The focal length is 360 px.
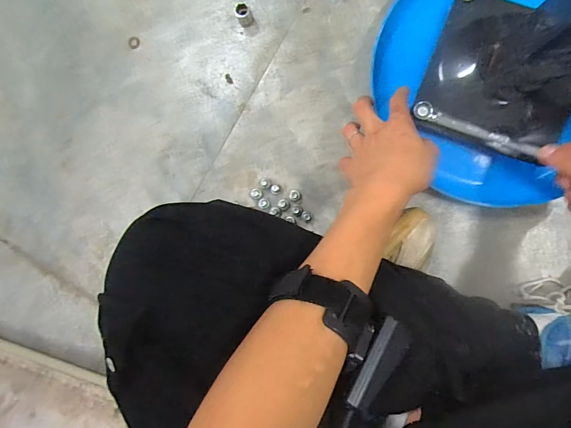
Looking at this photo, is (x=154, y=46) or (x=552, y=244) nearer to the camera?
(x=552, y=244)

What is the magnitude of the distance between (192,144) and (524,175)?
406 mm

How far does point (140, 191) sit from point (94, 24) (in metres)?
0.240

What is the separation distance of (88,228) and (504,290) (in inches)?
21.62

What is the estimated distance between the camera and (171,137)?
47.1 cm

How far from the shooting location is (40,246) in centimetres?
50.4

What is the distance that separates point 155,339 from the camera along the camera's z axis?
248 mm

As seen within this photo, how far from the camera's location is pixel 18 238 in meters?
0.510

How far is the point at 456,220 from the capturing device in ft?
1.423

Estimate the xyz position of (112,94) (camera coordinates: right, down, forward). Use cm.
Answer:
(-23.6, -16.2, 48.4)

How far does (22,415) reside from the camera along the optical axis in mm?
490

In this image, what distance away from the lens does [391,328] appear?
0.257 metres

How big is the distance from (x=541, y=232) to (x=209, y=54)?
0.468 meters

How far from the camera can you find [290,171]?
0.456 m

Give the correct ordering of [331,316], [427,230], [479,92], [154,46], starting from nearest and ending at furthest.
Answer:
[331,316]
[427,230]
[479,92]
[154,46]

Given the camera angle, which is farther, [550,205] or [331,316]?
[550,205]

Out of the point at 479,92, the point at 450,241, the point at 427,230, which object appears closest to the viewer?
the point at 427,230

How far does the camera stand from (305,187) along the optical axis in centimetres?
45.6

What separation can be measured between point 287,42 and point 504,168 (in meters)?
0.305

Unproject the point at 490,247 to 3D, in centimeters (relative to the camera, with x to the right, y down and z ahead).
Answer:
(24.8, 4.0, 42.9)

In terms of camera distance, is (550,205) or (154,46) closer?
(550,205)

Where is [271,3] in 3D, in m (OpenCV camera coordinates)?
(-0.018, -0.271, 0.457)

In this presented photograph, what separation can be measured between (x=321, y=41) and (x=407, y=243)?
27.6 cm
